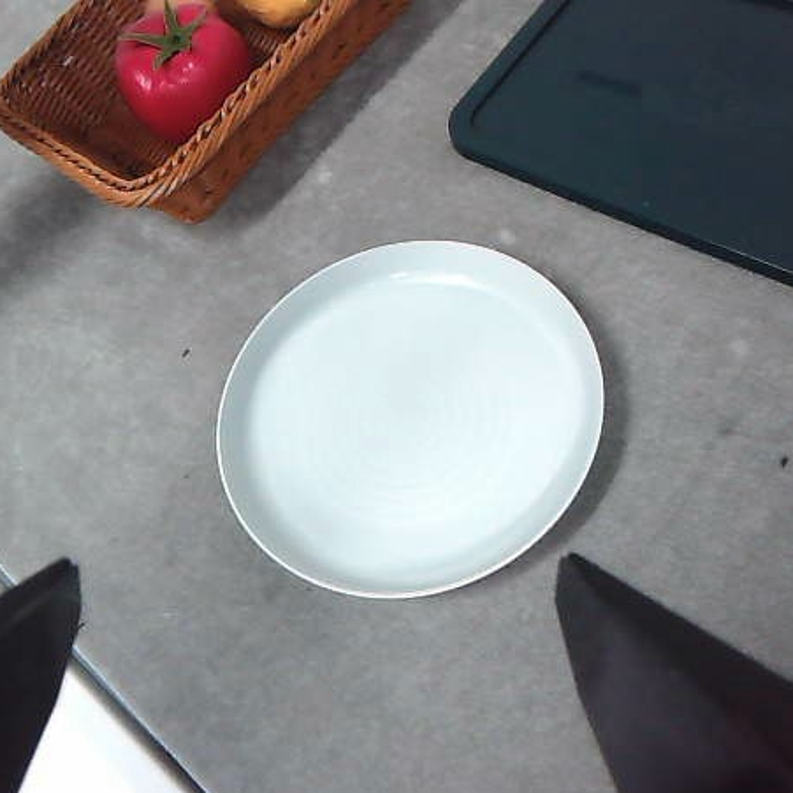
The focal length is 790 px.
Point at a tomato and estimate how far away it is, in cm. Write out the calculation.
Pixel: (178, 64)
Edge pixels: (133, 111), (220, 16)
Span in the image = sqrt((220 - 133)**2 + (111 - 16)**2) = 129 px
Real span ~ 7.9 cm
Depth = focal length * real span / span in the image = 790 * 7.9 / 129 = 48.4 cm
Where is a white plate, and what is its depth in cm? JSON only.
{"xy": [410, 417], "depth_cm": 38.2}
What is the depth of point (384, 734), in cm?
32.6
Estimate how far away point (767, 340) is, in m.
0.35
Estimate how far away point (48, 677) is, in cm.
11.0
